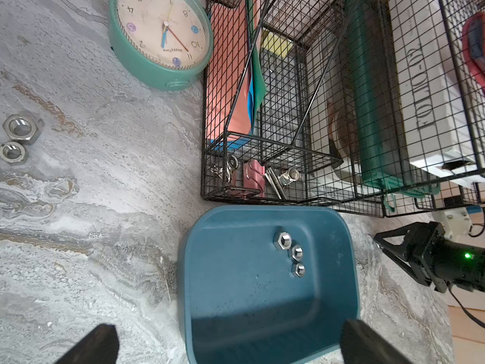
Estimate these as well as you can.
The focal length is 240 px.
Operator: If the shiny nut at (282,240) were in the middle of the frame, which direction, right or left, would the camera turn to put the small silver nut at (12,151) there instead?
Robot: left
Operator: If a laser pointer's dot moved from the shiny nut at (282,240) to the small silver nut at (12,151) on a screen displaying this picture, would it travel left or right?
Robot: left
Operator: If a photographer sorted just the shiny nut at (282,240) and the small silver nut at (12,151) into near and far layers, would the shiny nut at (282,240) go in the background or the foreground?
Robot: the background
